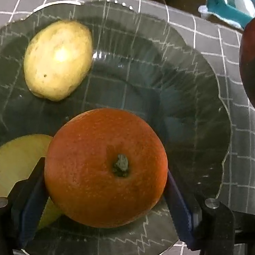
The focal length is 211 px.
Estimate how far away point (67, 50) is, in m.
0.169
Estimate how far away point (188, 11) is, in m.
0.477
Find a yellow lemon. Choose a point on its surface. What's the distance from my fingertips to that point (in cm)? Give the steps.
Where the fingertips would meet: pixel (104, 161), depth ≈ 13.1 cm
Yellow lemon: pixel (57, 60), depth ≈ 16.7 cm
Forward = object depth - fingertip depth = 16.7 - 13.1 = 3.6 cm
Right of the fingertips ≈ -3.9 cm
Down from the fingertips ≈ -7.2 cm
Total distance = sqrt(forward^2 + right^2 + down^2) = sqrt(3.6^2 + (-3.9)^2 + (-7.2)^2) = 8.9 cm
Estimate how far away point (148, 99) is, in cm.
21.8
